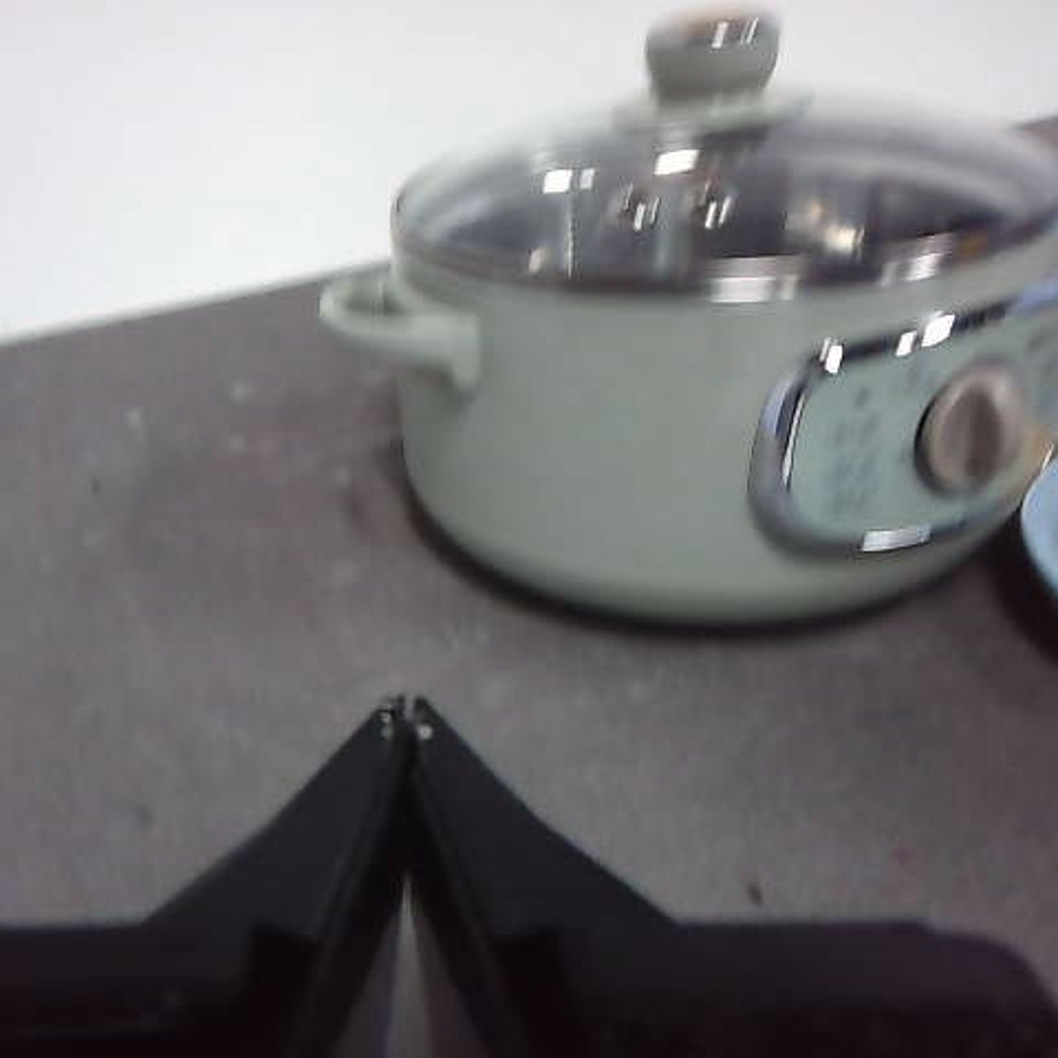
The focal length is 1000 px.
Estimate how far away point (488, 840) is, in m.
0.091
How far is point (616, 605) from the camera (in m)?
0.355
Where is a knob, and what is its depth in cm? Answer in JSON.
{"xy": [973, 430], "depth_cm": 29.5}
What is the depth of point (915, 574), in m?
0.337
